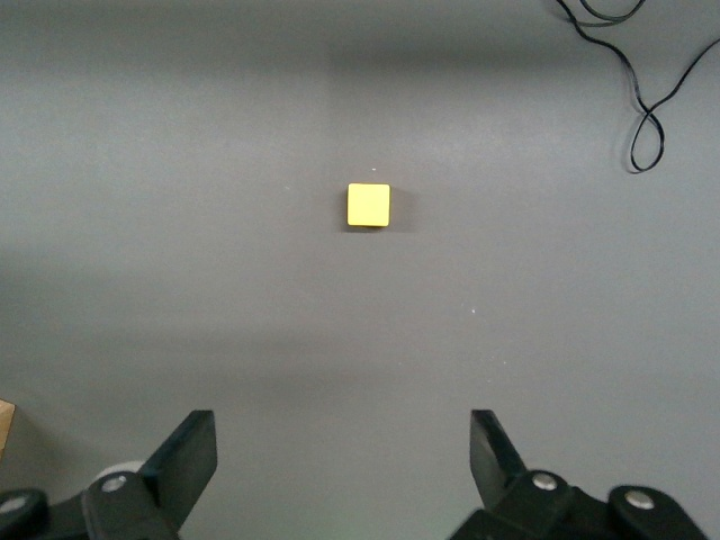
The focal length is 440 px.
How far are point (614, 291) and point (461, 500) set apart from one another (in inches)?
14.56

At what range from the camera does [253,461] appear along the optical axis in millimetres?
649

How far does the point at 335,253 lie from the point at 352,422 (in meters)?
0.247

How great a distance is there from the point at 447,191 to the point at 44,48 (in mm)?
566

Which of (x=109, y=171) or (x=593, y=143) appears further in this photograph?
(x=109, y=171)

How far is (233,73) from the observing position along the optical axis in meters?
0.564

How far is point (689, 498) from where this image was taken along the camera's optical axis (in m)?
0.619

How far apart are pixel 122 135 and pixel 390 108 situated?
1.195 feet

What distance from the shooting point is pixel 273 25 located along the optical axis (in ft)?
1.809

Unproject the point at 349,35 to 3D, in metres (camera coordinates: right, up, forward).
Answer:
(-0.017, 0.299, 0.548)

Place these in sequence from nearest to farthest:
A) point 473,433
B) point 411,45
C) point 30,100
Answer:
point 473,433 → point 411,45 → point 30,100

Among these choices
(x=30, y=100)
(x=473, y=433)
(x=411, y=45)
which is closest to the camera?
(x=473, y=433)

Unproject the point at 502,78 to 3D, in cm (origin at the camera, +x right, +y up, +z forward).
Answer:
(17.6, 24.4, 54.6)

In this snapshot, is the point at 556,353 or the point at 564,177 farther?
the point at 556,353

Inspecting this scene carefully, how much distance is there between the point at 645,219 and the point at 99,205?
0.737 meters

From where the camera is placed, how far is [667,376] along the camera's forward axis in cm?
59.3

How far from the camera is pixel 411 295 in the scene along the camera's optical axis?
1.959ft

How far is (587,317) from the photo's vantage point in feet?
1.927

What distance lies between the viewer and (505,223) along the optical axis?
1.884 ft

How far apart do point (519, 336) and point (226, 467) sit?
47.1 centimetres

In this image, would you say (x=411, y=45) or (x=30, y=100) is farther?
(x=30, y=100)

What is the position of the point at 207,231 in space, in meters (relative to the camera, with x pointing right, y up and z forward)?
(-0.214, 0.056, 0.599)

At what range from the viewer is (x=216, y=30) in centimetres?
55.7
